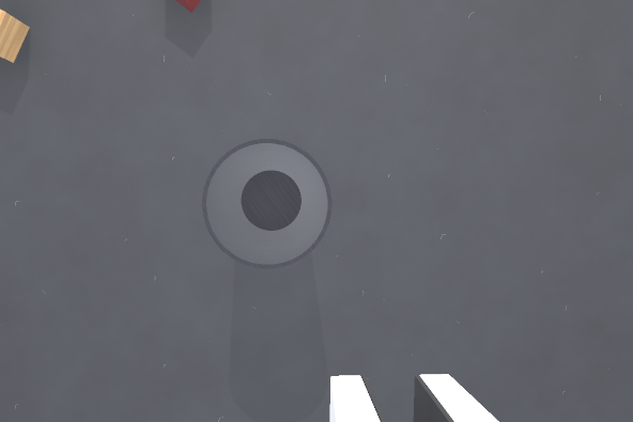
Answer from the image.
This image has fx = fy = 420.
In tool coordinates, the vertical delta from the gripper's pointing axis to the surface at [242, 258] is 1.9 cm up.
Along where the gripper points, the separation between its tips and the surface at [127, 357] is 29.5 cm.
The surface at [242, 258] lies ahead of the gripper tips, along the gripper axis, by 18.2 cm.
